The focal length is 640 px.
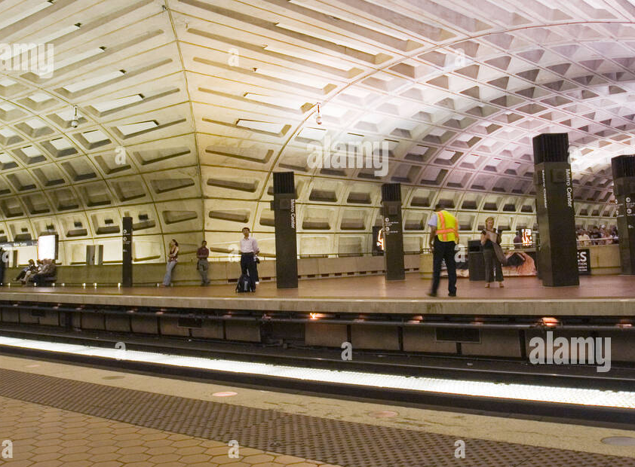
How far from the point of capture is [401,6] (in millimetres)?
18189

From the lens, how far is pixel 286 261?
17.1 metres

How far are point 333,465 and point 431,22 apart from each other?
1743 centimetres

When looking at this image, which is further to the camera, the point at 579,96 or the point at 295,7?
the point at 579,96

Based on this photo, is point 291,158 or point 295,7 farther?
point 291,158

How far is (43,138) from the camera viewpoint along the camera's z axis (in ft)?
102

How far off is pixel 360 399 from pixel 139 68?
19691mm

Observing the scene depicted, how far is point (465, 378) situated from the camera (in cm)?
765

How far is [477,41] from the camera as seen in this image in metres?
21.1

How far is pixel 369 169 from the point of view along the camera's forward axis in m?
34.2

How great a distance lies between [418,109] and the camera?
2843cm

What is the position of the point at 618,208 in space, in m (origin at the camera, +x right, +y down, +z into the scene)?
(8.24, -0.69, 17.09)

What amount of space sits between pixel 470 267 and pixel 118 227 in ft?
75.6

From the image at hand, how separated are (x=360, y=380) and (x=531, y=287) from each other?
6.23 meters

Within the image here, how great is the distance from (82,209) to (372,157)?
1610 cm

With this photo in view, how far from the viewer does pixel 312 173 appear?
3239cm

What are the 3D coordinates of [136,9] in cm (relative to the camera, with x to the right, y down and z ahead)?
(-555, -688, 1947)

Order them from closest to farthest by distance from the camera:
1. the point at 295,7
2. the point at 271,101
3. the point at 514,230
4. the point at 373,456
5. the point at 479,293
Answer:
1. the point at 373,456
2. the point at 479,293
3. the point at 295,7
4. the point at 271,101
5. the point at 514,230

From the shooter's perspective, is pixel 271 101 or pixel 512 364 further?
pixel 271 101

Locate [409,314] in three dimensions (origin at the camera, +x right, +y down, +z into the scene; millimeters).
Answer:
(1334, 1167, 9295)

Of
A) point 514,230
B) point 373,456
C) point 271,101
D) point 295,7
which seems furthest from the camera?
point 514,230

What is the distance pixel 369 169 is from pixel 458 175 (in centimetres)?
736

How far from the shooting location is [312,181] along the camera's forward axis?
32910 millimetres
